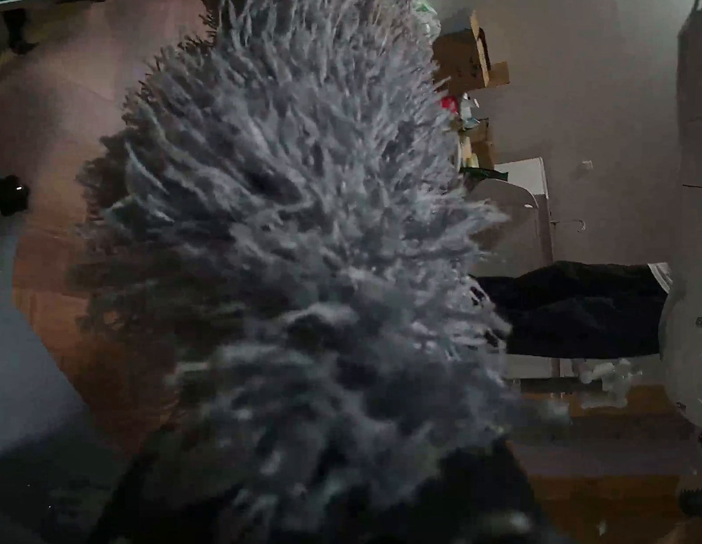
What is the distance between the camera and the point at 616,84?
3144 mm

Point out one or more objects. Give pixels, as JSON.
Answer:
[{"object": "fluffy grey duster", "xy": [298, 176]}]

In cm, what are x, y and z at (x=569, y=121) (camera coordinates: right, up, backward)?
(186.8, 125.6, -345.9)

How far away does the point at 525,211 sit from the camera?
2444mm

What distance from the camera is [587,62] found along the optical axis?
3.128 meters

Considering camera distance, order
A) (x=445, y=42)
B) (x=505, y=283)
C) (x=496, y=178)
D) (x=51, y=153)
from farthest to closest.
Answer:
(x=445, y=42) → (x=496, y=178) → (x=505, y=283) → (x=51, y=153)

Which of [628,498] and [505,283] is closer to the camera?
[505,283]

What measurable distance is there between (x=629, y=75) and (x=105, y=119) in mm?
3713

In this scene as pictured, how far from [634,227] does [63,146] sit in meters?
4.287

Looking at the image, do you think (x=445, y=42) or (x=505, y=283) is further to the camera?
(x=445, y=42)

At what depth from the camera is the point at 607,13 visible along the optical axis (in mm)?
2837

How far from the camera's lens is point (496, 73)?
3291 millimetres

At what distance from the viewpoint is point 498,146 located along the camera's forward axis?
380.2 cm

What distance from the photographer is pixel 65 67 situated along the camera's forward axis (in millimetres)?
771

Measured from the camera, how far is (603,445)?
13.743 ft

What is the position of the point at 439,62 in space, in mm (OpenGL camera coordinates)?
(680, 1569, -3080)

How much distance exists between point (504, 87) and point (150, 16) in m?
3.261

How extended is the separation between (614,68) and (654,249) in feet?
5.548
